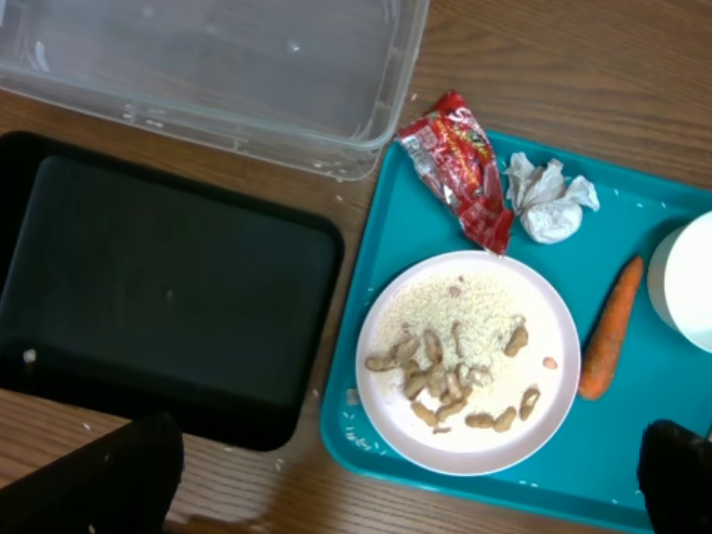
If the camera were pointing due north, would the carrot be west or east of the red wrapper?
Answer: East
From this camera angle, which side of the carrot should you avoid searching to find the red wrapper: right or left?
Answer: Right
